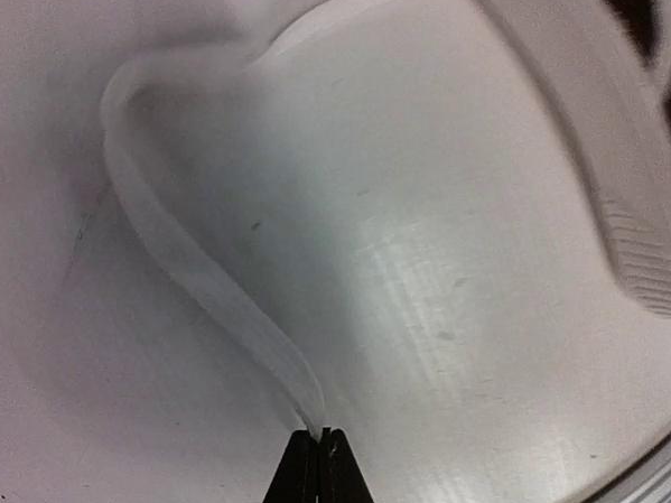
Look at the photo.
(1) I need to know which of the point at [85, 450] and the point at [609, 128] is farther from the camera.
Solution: The point at [85, 450]
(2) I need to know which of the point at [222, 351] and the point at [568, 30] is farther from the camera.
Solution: The point at [222, 351]
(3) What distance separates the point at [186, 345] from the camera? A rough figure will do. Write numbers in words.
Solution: Ten centimetres
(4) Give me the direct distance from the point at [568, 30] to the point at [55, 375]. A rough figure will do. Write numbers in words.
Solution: Nineteen centimetres
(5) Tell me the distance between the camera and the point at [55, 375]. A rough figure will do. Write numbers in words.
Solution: Ten centimetres
